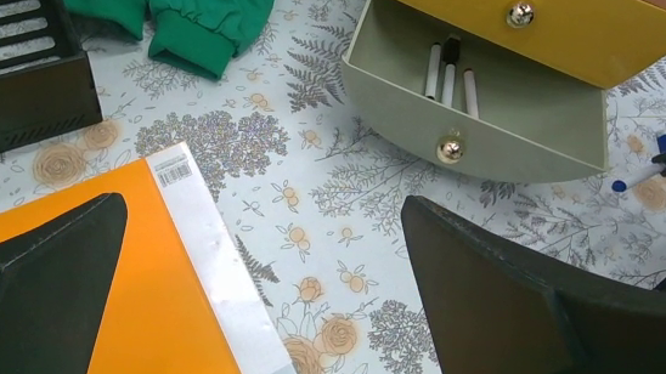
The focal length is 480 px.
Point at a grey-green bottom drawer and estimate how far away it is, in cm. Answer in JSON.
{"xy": [540, 129], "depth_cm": 42.0}
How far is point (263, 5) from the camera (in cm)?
46.6
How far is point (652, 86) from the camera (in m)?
0.55
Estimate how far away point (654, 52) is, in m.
0.35
